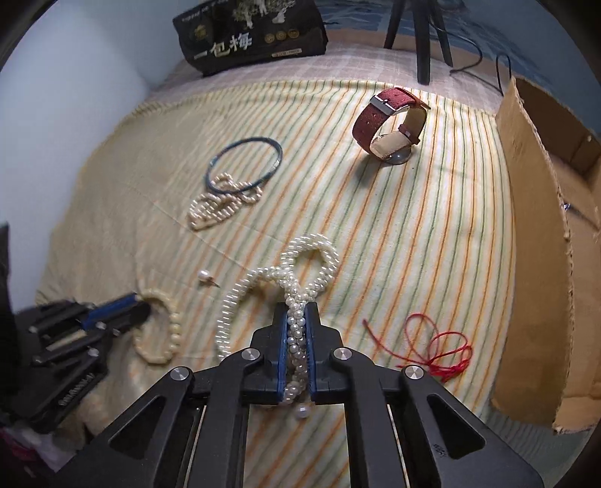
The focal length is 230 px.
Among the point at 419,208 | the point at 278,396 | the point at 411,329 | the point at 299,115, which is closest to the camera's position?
the point at 278,396

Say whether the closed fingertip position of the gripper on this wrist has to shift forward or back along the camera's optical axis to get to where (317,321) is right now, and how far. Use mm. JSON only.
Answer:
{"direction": "back", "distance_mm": 27}

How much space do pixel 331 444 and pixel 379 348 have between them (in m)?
0.064

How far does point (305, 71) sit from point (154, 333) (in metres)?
0.333

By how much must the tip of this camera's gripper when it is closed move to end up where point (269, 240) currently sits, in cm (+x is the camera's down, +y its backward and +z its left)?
(-4.2, -2.0, 1.8)

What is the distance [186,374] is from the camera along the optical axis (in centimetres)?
6.4

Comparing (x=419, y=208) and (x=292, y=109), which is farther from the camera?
(x=292, y=109)

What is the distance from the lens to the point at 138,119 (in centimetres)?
30.4

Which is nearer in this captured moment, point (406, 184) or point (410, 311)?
point (410, 311)

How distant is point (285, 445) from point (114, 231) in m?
0.262

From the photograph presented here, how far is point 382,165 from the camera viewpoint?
0.152 m

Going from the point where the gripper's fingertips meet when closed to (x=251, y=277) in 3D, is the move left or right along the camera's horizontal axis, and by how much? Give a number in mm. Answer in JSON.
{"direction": "left", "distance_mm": 28}

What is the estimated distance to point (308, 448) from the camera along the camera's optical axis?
0.096 metres

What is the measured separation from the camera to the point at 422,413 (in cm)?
4.6

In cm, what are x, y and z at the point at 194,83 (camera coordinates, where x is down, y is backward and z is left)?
(-30.5, -31.1, 18.7)

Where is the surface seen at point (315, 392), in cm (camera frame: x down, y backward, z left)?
(4.6, -6.4, -0.6)

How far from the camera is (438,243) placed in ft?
0.399

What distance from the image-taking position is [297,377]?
4.40 inches

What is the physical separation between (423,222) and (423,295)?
0.046 meters

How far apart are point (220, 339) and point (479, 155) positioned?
240 millimetres

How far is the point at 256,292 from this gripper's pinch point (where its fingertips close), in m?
0.029

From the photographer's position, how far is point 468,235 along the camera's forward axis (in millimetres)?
118

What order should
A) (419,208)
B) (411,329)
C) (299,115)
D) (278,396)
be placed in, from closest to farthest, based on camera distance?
(278,396) → (411,329) → (419,208) → (299,115)

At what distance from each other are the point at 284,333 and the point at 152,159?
262 millimetres

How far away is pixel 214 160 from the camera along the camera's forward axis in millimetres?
196

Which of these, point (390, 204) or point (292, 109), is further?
point (292, 109)

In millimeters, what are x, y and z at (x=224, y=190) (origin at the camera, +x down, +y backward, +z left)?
(-48, -175, 57)
